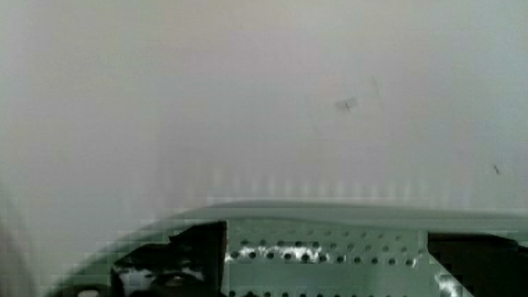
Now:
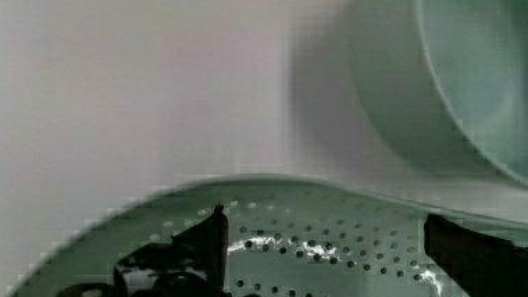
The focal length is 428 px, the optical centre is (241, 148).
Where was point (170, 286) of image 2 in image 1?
on the gripper
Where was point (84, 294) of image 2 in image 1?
on the gripper
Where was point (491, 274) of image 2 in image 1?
on the gripper
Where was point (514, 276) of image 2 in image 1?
on the gripper
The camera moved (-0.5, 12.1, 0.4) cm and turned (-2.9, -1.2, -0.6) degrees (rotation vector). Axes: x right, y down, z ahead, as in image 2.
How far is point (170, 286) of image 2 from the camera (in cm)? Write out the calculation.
In image 1: it moves with the camera, so can't triangulate
Depth ~ 10.0 cm
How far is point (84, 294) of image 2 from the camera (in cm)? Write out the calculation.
In image 1: it moves with the camera, so can't triangulate
Depth ~ 9.7 cm
